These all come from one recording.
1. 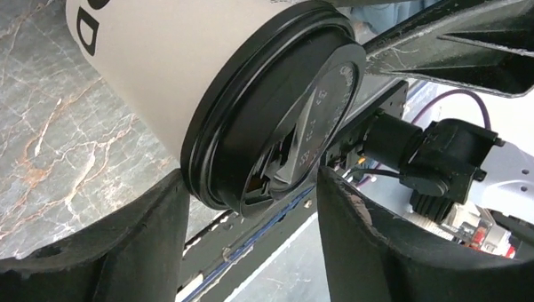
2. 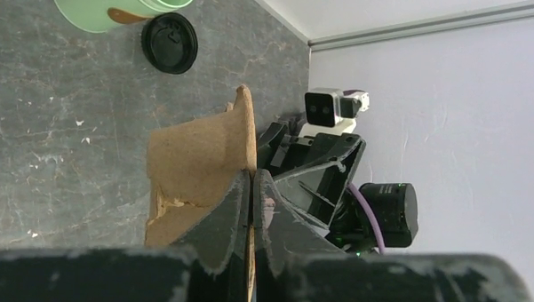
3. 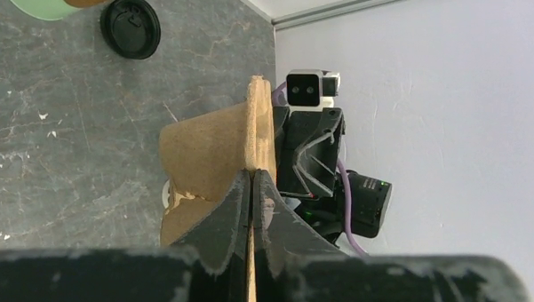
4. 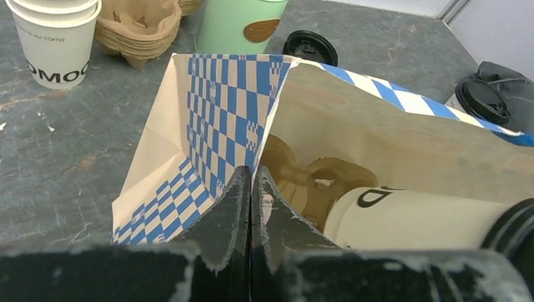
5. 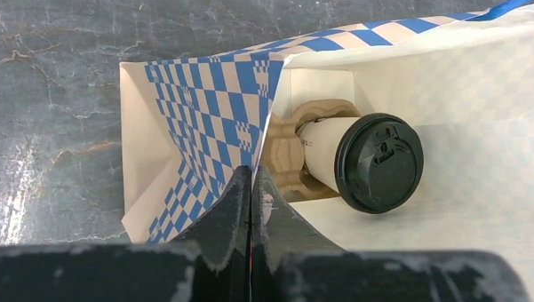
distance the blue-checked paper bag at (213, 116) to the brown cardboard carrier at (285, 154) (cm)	20.8
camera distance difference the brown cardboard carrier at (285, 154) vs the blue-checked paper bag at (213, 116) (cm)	20.3
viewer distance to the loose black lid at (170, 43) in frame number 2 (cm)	58.9
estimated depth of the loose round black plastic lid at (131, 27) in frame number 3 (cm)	56.1
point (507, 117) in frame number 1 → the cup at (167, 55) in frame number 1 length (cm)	73.6
